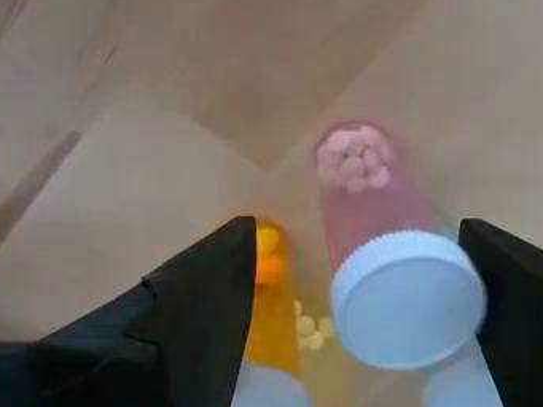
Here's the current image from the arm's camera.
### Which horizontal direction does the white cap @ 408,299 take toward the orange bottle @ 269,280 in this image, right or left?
Left.

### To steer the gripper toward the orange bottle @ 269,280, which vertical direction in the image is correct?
Down.

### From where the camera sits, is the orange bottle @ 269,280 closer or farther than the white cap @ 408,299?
Farther.

